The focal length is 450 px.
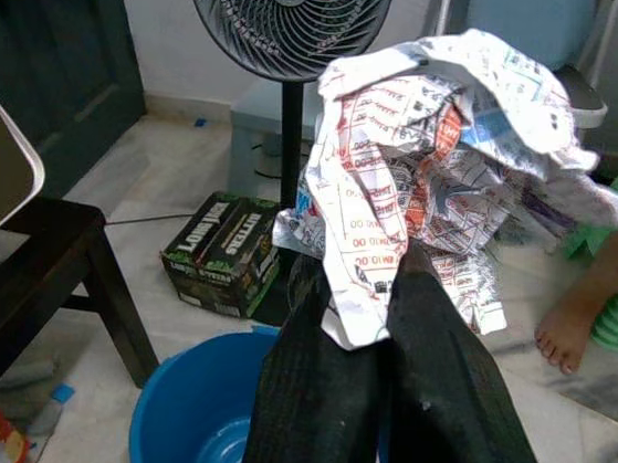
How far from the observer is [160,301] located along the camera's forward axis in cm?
101.4

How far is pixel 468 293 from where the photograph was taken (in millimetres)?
106

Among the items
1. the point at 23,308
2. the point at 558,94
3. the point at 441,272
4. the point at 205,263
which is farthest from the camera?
the point at 205,263

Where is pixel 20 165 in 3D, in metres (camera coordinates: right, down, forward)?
(-0.290, -0.067, 0.463)

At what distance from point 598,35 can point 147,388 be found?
4.130 ft

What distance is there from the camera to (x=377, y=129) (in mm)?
79

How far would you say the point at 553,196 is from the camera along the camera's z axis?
0.089m

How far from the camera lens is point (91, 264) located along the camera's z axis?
0.617m

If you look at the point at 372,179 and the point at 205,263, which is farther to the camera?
the point at 205,263

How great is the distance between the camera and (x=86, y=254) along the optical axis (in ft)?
1.957

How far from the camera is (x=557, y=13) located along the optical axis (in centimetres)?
102.3

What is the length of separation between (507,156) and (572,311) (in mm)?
1004

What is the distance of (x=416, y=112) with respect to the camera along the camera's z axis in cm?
8.0

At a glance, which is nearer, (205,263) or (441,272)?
(441,272)

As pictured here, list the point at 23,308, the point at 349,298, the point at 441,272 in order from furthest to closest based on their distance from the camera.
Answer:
the point at 23,308, the point at 441,272, the point at 349,298

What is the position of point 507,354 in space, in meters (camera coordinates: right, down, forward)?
(0.419, 0.259, 0.935)

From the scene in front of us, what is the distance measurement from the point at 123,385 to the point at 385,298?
0.938m

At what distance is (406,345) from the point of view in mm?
59

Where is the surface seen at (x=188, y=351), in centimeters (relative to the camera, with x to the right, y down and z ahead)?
(-17.4, 17.4, 65.9)

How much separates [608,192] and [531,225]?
1.8 cm

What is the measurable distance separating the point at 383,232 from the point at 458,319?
0.018 m

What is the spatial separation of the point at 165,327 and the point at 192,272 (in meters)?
0.148

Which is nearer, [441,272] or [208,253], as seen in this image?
[441,272]
